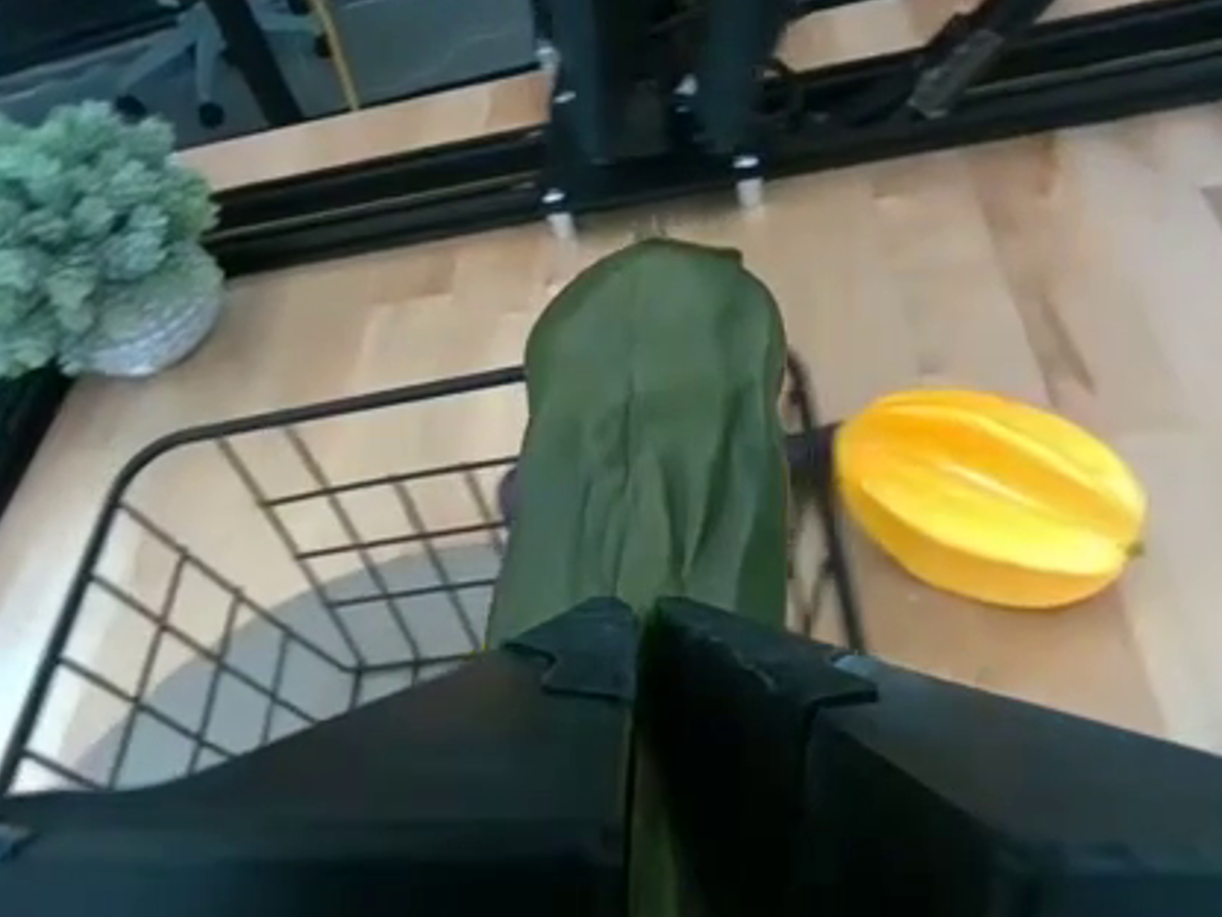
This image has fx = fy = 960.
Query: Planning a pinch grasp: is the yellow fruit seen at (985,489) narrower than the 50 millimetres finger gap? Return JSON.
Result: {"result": false}
